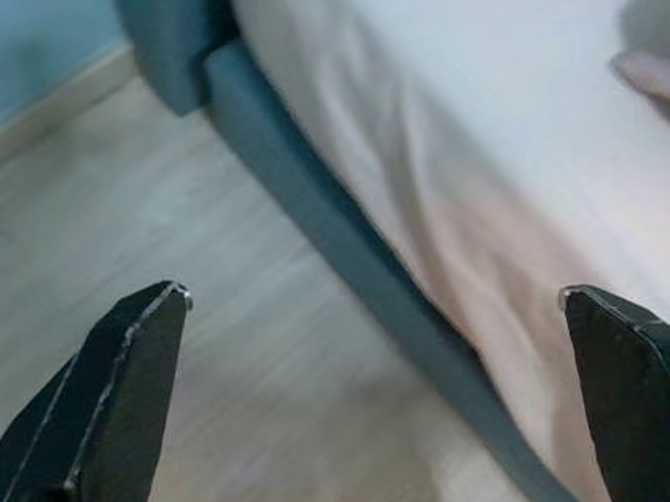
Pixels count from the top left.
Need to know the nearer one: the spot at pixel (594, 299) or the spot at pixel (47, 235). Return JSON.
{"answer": "spot at pixel (594, 299)"}

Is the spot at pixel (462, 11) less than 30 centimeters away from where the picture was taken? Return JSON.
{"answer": false}

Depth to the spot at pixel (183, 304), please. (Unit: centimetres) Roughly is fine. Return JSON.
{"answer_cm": 11}

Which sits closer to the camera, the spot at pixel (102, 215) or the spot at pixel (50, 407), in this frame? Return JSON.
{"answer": "spot at pixel (50, 407)"}

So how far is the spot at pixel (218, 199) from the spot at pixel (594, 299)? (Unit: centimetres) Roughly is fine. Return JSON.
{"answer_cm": 72}

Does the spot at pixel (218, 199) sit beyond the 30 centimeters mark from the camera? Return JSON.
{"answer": true}

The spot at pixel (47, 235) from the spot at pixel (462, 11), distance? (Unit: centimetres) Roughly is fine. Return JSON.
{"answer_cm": 60}

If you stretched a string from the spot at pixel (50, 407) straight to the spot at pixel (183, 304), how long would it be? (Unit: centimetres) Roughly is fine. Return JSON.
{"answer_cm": 4}

